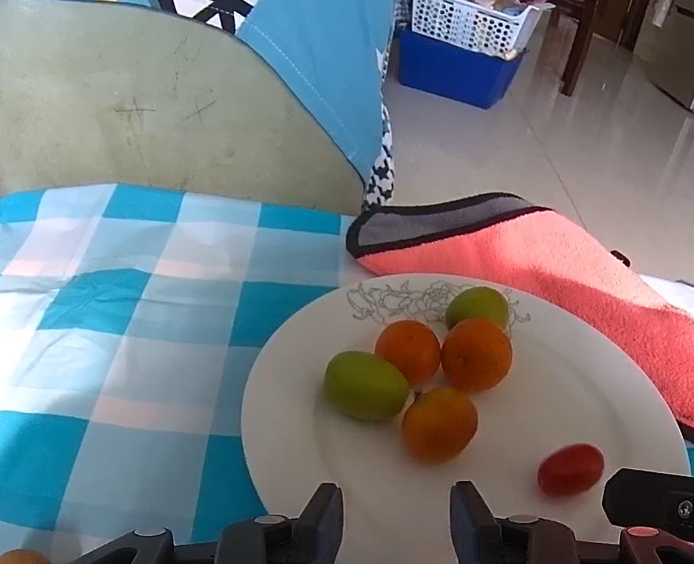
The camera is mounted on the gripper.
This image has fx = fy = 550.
Is the spot at x=657, y=50 further back in the scene than the spot at x=546, y=116? (yes/no) yes
In this picture, how far from the camera is the spot at x=610, y=94 (metres)? Leave out the unit. 2.30
At what distance from the camera does the spot at x=678, y=125 appear (metres)? Leave out the unit. 2.19
What's the depth to the spot at x=185, y=254 (metres)? Leave out the unit. 0.34
In this picture, how far from the camera is the spot at x=626, y=247 (metres)? Leave out the unit. 1.10
Estimate the camera's range to the spot at x=304, y=62. (Unit: metres) Leave out the unit. 0.33
If you measured straight from the spot at x=304, y=62 to the spot at x=185, y=254 with a ruler, what would you get (metres)? Leave out the unit. 0.14
